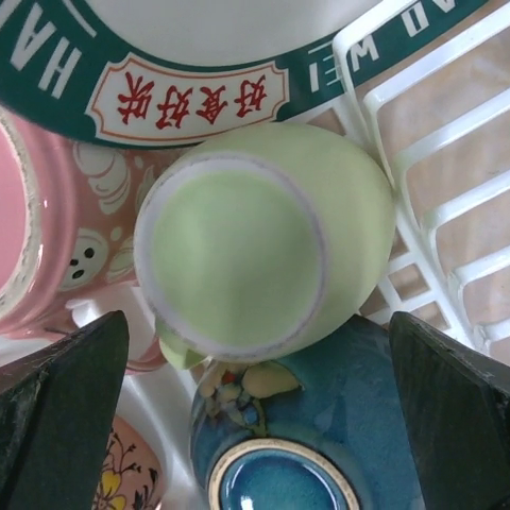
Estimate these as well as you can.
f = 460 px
Query: For the plate @ (134, 73) and the light green mug @ (266, 222), which is closer to the gripper's fingertips?
Result: light green mug
Query: State whether the plate @ (134, 73) lies to the right or left of the blue bowl @ (300, 441) as seen in the image.
Result: left
Query: relative to the blue bowl @ (300, 441), is the light green mug @ (266, 222) down or up in the photo
Result: up
